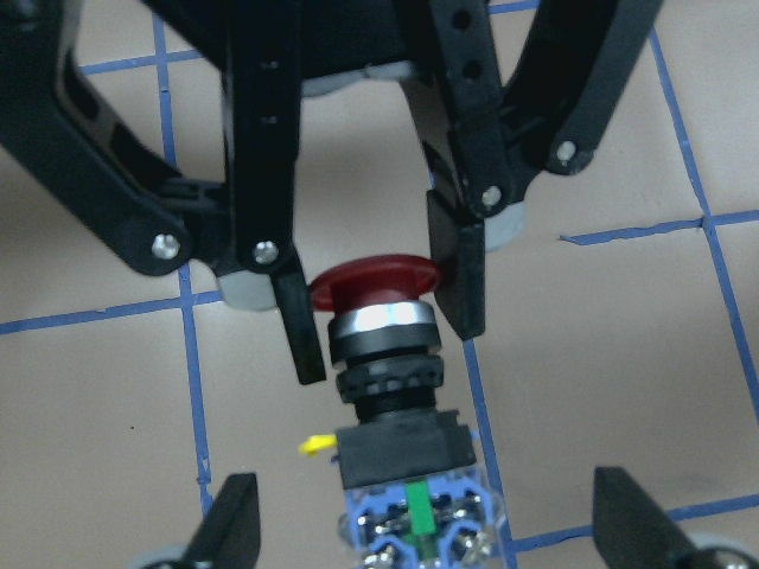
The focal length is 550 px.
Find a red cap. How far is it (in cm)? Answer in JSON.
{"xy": [374, 279], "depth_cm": 14.0}
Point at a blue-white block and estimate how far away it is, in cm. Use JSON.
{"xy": [418, 518], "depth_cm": 12.5}
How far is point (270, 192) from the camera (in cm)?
10.9
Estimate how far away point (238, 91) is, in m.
0.097
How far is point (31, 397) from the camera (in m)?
0.472
